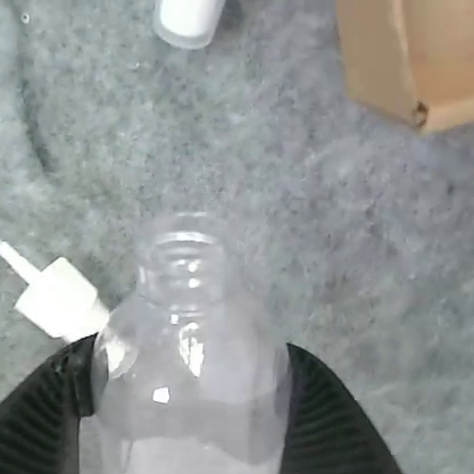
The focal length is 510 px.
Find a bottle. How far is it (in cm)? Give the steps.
Location: (186, 23)
Endpoints: (154, 24), (217, 24)
Span in pixels = 217 - 154 = 63 px
Real span ≈ 1.8 cm
Distance from the camera = focal length × real span / span in pixels = 510 × 1.8 / 63 = 14.6 cm
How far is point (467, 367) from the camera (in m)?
0.205
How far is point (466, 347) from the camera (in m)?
0.201
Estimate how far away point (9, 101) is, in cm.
16.2
